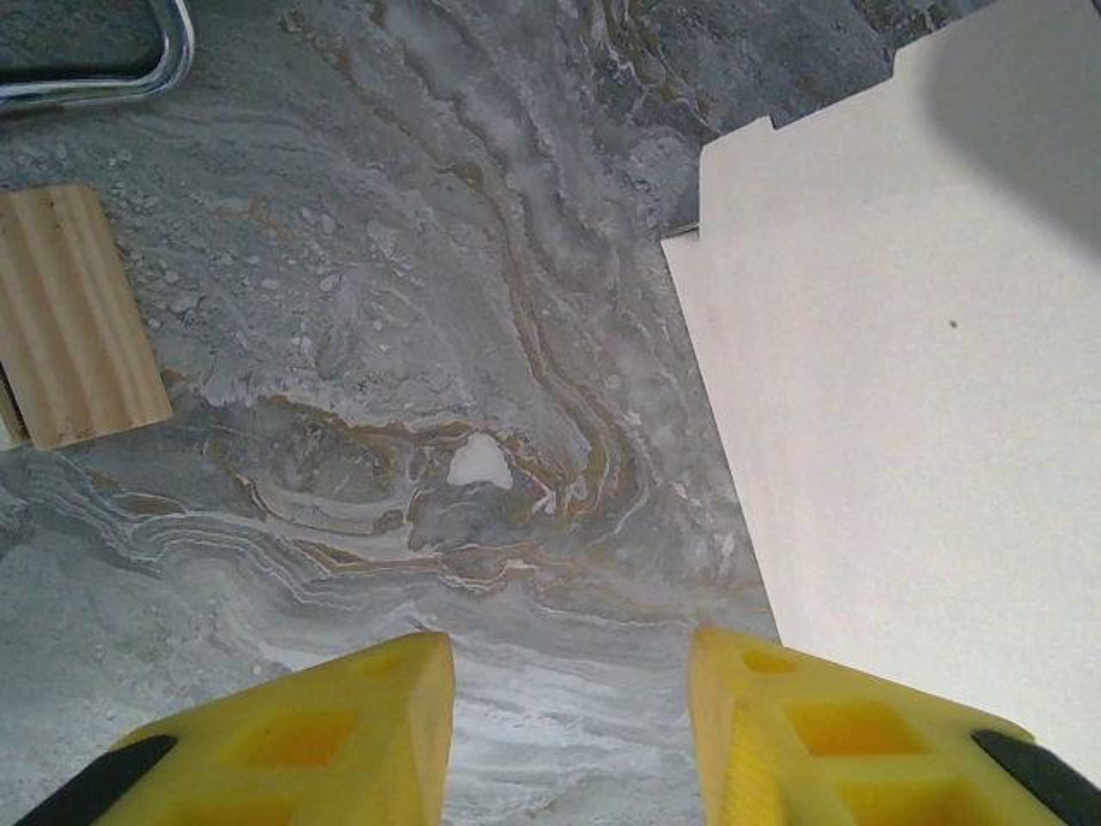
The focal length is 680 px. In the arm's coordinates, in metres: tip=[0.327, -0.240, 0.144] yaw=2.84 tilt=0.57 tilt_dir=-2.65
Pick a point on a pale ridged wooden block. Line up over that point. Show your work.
Pale ridged wooden block: pixel (78, 362)
Where the gripper would land: (397, 508)
Gap right in the image ≈ -0.079 m
Gap up in the image ≈ 0.045 m
Image right, in the arm's axes = (cos(yaw), sin(yaw)) = (cos(2.84), sin(2.84)) = (-0.955, 0.297)
Image up, in the arm's axes = (-sin(yaw), cos(yaw)) = (-0.297, -0.955)
Move = gap right × image right + gap up × image up = -0.079 × (-0.955, 0.297) + 0.045 × (-0.297, -0.955) = (0.062, -0.066) m
Goal = tip + move = (0.327, -0.240) + (0.062, -0.066) = (0.389, -0.306) m
Length of the move = √(0.062² + (-0.066)²) = 0.091 m
Lined up to begin with (within 0.02 m)? 0.091 ≥ 0.02, so no
